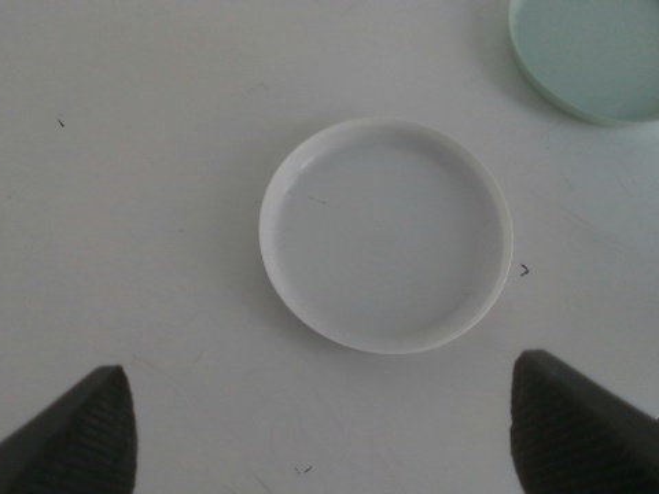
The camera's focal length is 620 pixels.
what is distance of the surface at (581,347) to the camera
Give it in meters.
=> The surface at (581,347) sits about 0.451 meters away.
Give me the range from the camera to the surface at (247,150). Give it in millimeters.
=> Roughly 521 millimeters from the viewpoint.
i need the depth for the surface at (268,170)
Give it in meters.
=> Depth: 0.512 meters.
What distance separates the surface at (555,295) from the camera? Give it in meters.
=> Close to 0.467 meters.
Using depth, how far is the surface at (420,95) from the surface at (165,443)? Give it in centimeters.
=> Best guess: 35.4 centimeters.
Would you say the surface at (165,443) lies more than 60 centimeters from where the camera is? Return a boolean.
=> False
